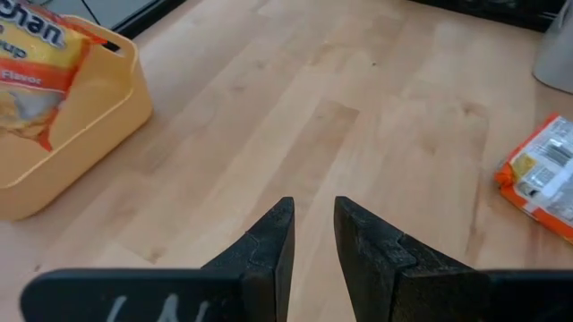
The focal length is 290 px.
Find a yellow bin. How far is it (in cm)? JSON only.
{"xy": [38, 165], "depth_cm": 24.0}
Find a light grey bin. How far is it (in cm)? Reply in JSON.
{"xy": [553, 63], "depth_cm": 34.9}
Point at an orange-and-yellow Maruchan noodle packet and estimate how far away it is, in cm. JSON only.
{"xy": [47, 44], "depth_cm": 22.3}
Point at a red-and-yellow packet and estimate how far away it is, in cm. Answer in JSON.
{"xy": [534, 174], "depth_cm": 25.6}
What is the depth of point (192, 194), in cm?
28.2
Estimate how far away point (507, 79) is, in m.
0.373
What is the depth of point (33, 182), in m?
0.244
